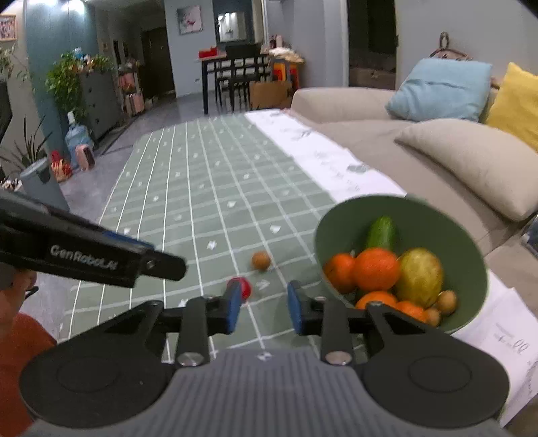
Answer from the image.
Input: Suppose the robot spins its wrist half a turn around the camera's viewing axis. Would the yellow-green fruit at column 420, row 276 then appear right or left of the small brown fruit at column 260, row 260?
Output: Left.
Input: If the yellow-green fruit at column 420, row 276 slid steadily leftward across the picture while the small brown fruit at column 260, row 260 stayed put, would their side-to-side gap shrink at first?
Output: Yes.
Input: Turned upside down by a half turn, would the image show the green bowl at column 471, row 248 in its right half?
Output: No.
